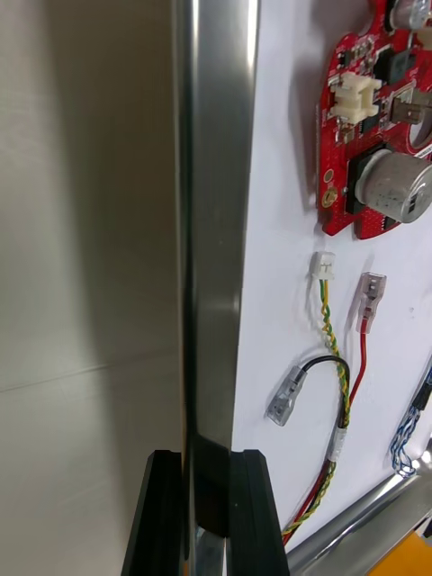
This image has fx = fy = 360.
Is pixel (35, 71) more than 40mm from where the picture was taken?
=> yep
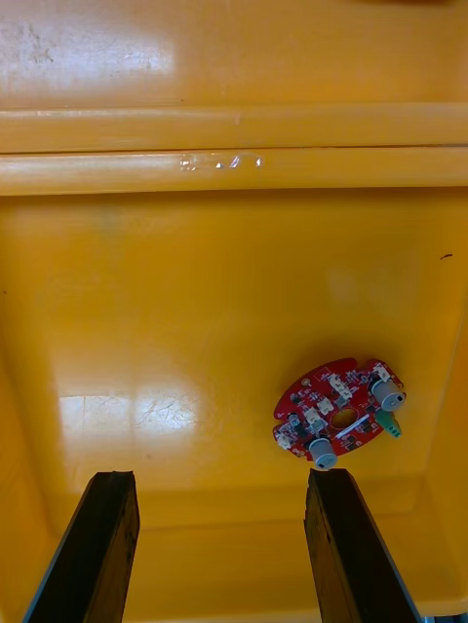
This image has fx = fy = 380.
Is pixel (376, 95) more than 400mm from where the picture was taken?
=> nope
